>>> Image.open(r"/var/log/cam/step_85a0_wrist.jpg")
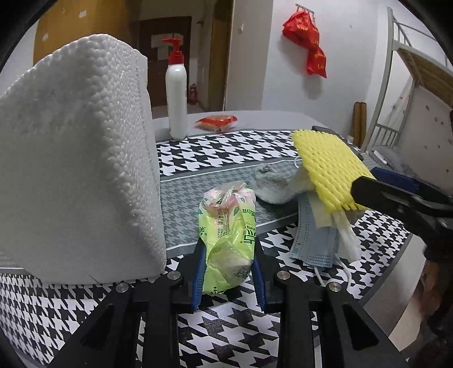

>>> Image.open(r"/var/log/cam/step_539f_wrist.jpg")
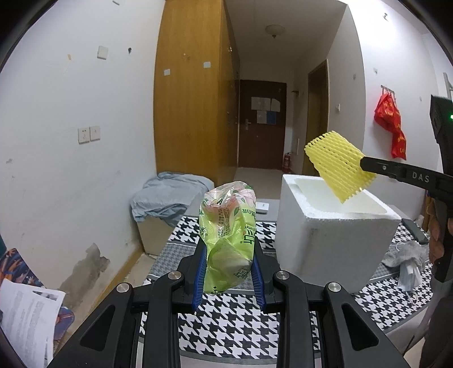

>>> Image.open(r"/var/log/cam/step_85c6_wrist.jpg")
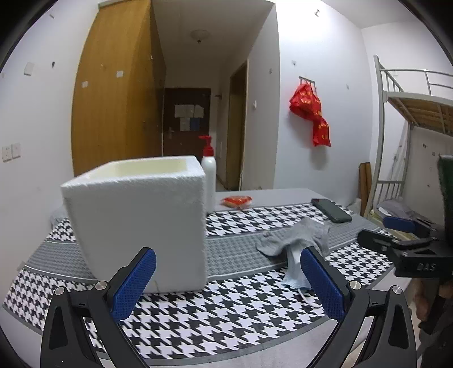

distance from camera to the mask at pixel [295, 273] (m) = 0.237
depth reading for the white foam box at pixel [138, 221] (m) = 0.164
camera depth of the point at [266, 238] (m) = 0.361
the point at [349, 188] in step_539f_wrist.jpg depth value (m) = 0.184
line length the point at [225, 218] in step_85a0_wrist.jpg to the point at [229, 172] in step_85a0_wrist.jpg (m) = 0.136
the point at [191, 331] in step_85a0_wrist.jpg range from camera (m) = 0.103
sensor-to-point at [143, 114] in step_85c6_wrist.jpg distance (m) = 1.653
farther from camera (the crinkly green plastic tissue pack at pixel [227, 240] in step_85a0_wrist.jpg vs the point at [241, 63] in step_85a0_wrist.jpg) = point at [241, 63] in step_85a0_wrist.jpg
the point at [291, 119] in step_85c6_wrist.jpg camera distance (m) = 1.363
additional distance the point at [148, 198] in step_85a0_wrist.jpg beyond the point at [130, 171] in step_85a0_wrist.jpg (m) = 0.030
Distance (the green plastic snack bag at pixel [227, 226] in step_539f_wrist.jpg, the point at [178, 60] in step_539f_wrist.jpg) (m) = 1.617
